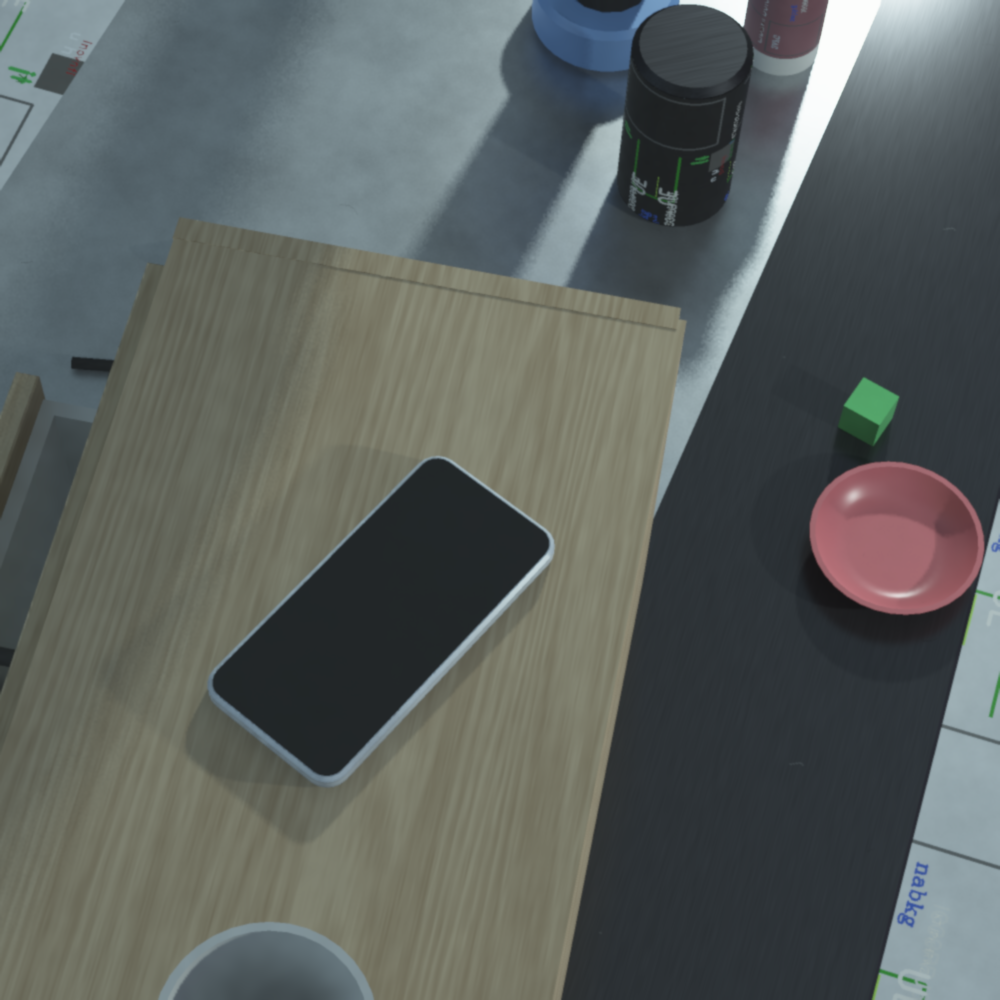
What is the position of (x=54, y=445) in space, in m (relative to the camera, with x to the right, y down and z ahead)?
(-0.223, -0.027, 1.188)

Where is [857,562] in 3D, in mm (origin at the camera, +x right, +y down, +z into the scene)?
(189, 33, 1252)

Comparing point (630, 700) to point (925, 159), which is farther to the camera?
point (925, 159)

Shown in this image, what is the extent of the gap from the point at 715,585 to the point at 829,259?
22.4 cm

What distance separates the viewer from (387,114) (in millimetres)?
1398

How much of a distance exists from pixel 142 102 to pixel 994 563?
995 millimetres

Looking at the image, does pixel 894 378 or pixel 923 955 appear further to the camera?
pixel 923 955

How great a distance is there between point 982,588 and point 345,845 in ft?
4.162

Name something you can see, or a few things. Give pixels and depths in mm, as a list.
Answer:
- can [683,113]: 1271 mm
- bowl [896,538]: 1260 mm

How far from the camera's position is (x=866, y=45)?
56.50 inches

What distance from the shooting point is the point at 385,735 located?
930 millimetres

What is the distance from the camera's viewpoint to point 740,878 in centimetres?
116.7

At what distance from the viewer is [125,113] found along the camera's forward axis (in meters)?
1.393

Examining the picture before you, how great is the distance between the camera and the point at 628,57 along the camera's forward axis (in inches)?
55.34

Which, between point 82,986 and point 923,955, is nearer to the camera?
point 82,986

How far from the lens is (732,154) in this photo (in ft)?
4.349

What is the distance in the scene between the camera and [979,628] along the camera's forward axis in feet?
6.768

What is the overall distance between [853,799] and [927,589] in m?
0.126
